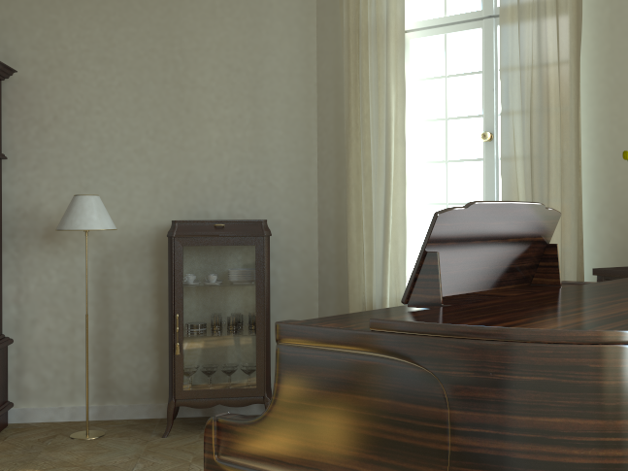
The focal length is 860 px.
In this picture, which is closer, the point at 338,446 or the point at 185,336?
the point at 338,446

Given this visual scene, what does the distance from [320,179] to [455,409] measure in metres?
4.55

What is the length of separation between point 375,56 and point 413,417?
416 cm

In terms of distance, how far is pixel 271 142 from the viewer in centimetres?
616

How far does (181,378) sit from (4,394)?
1.24 metres

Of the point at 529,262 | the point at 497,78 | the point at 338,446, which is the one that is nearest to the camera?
the point at 338,446

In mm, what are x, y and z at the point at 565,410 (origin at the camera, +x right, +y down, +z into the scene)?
(469, 326, 1589)

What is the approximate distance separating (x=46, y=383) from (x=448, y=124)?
3296 millimetres

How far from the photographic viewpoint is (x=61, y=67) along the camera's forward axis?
19.9 ft

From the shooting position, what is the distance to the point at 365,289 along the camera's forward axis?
18.7 ft

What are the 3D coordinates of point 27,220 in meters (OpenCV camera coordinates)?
(-1.97, -0.10, 6.08)

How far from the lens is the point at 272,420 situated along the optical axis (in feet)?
6.61

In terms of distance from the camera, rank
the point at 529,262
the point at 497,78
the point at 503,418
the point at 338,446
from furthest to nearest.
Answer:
the point at 497,78 > the point at 529,262 > the point at 338,446 > the point at 503,418

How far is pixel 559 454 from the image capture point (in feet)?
5.23

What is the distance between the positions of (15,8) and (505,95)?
3.44 meters

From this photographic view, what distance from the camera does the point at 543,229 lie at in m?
2.66

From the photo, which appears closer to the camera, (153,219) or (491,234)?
(491,234)

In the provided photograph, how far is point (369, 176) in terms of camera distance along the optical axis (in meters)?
5.69

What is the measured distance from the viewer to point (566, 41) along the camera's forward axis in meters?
4.70

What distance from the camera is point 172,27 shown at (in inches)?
240

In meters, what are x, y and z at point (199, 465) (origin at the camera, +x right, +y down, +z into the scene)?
(-0.64, 1.30, 4.95)

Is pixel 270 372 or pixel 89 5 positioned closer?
pixel 270 372

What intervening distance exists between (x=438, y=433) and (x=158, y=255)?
4.63 metres
